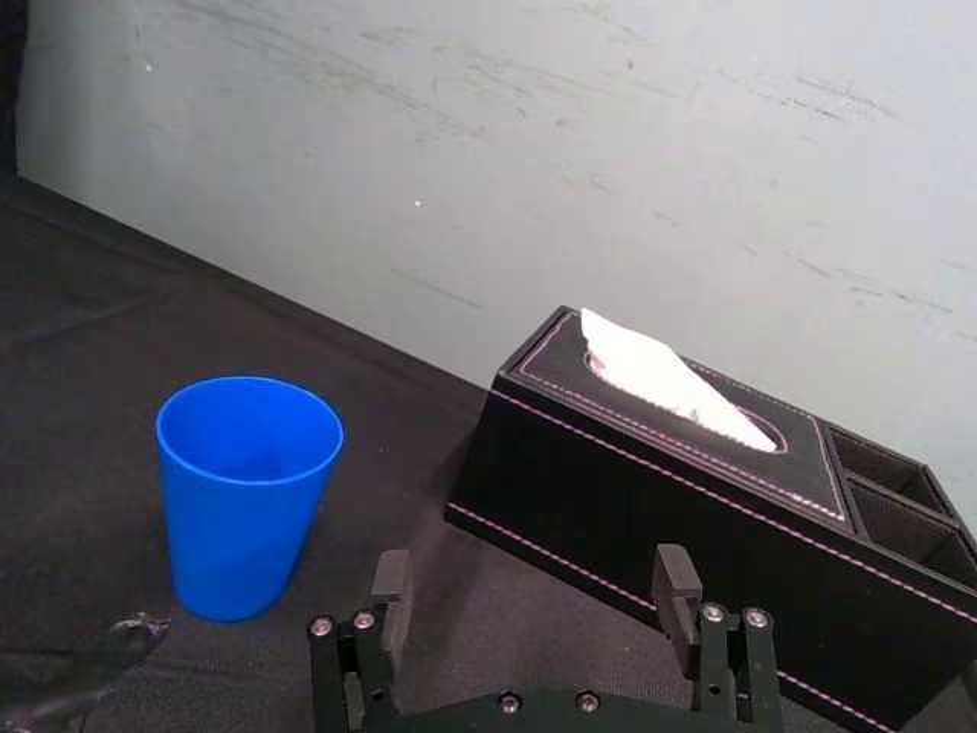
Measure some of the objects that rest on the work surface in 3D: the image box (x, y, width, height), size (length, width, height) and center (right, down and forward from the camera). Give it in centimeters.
1. blue plastic cup: [156, 376, 187, 246], [6.3, 6.1, 8.2], [-9.7, 5.5, 23.5] cm

